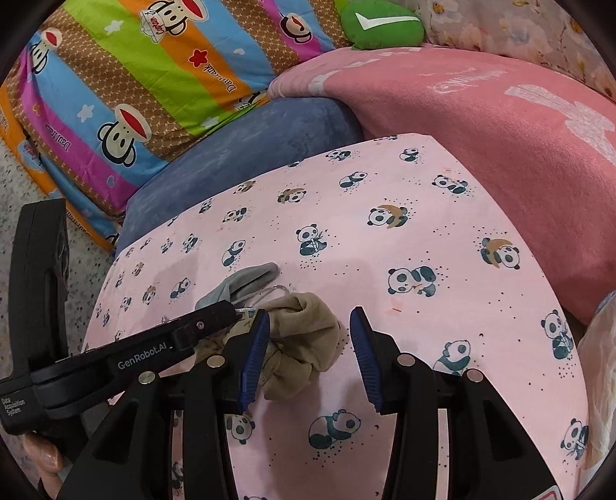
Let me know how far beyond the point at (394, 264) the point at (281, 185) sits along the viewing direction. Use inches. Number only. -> 4.8
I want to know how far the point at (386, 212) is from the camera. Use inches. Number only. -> 7.8
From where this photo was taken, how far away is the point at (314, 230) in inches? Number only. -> 8.5
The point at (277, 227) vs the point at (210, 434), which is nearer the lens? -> point at (210, 434)
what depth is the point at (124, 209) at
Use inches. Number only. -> 26.8
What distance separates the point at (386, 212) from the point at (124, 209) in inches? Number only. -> 35.7
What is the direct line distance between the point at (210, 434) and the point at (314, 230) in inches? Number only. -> 7.3
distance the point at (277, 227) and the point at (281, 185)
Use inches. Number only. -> 3.1
